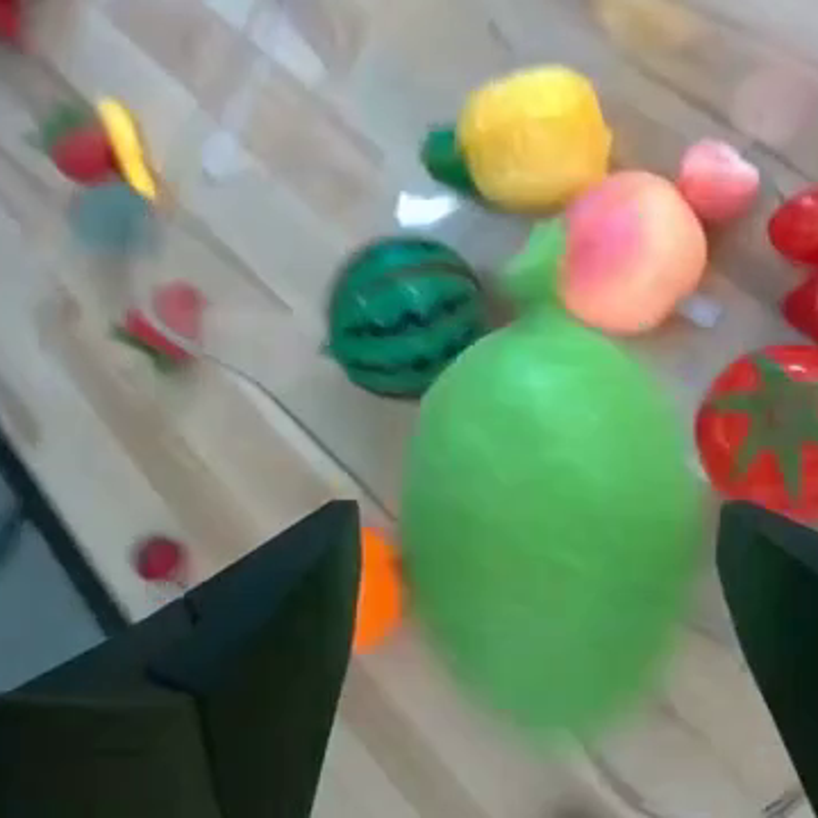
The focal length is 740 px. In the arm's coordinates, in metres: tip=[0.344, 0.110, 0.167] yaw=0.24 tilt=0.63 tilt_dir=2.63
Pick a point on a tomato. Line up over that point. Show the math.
Tomato: at (789, 419)
Going straight down, the gripper lands at: (752, 483)
Offset right in the picture ≈ 0.018 m
Offset up in the picture ≈ 0.021 m
Picture right, in the arm's axes = (cos(yaw), sin(yaw)) = (cos(0.24), sin(0.24)) = (0.971, 0.238)
Picture up, in the arm's axes = (-sin(yaw), cos(yaw)) = (-0.238, 0.971)
Move = offset right · picture right + offset up · picture up = 0.018 · (0.971, 0.238) + 0.021 · (-0.238, 0.971) = (0.012, 0.025) m
Goal = tip + move = (0.344, 0.110) + (0.012, 0.025) = (0.356, 0.135) m
Distance to move = √(0.012² + 0.025²) = 0.028 m
Lined up before the move (within 0.02 m)? 0.028 ≥ 0.02, so no
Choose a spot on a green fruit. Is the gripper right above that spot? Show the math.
Green fruit: at (405, 316)
Going straight down, the gripper lands at: (752, 483)
Offset right in the picture ≈ -0.108 m
Offset up in the picture ≈ 0.059 m
Picture right, in the arm's axes = (cos(yaw), sin(yaw)) = (cos(0.24), sin(0.24)) = (0.971, 0.238)
Picture up, in the arm's axes = (-sin(yaw), cos(yaw)) = (-0.238, 0.971)
Move = offset right · picture right + offset up · picture up = -0.108 · (0.971, 0.238) + 0.059 · (-0.238, 0.971) = (-0.119, 0.032) m
Goal = tip + move = (0.344, 0.110) + (-0.119, 0.032) = (0.225, 0.142) m
Distance to move = √((-0.119)² + 0.032²) = 0.123 m
Lined up (within 0.02 m)? 0.123 ≥ 0.02, so no
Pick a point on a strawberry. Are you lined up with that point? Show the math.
Strawberry: at (178, 303)
Going straight down, the gripper lands at: (752, 483)
Offset right in the picture ≈ -0.285 m
Offset up in the picture ≈ 0.088 m
Picture right, in the arm's axes = (cos(yaw), sin(yaw)) = (cos(0.24), sin(0.24)) = (0.971, 0.238)
Picture up, in the arm's axes = (-sin(yaw), cos(yaw)) = (-0.238, 0.971)
Move = offset right · picture right + offset up · picture up = -0.285 · (0.971, 0.238) + 0.088 · (-0.238, 0.971) = (-0.298, 0.018) m
Goal = tip + move = (0.344, 0.110) + (-0.298, 0.018) = (0.046, 0.128) m
Distance to move = √((-0.298)² + 0.018²) = 0.299 m
Lined up (within 0.02 m)? 0.299 ≥ 0.02, so no
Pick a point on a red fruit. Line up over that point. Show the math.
Red fruit: at (807, 228)
Going straight down, the gripper lands at: (752, 483)
Offset right in the picture ≈ 0.021 m
Offset up in the picture ≈ 0.083 m
Picture right, in the arm's axes = (cos(yaw), sin(yaw)) = (cos(0.24), sin(0.24)) = (0.971, 0.238)
Picture up, in the arm's axes = (-sin(yaw), cos(yaw)) = (-0.238, 0.971)
Move = offset right · picture right + offset up · picture up = 0.021 · (0.971, 0.238) + 0.083 · (-0.238, 0.971) = (0.001, 0.086) m
Goal = tip + move = (0.344, 0.110) + (0.001, 0.086) = (0.345, 0.196) m
Distance to move = √(0.001² + 0.086²) = 0.086 m
Lined up before the move (within 0.02 m)? 0.086 ≥ 0.02, so no
